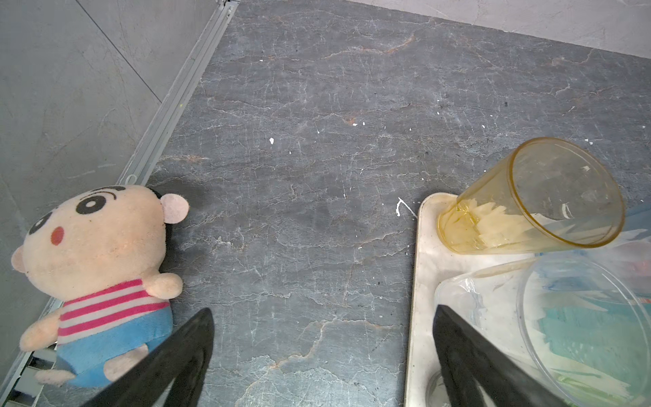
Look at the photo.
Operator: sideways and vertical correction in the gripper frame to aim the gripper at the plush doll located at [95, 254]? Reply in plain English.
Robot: It's 20.0 cm left and 4.5 cm down in the gripper's frame.
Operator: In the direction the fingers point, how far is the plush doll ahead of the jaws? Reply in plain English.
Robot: Close to 9.3 cm.
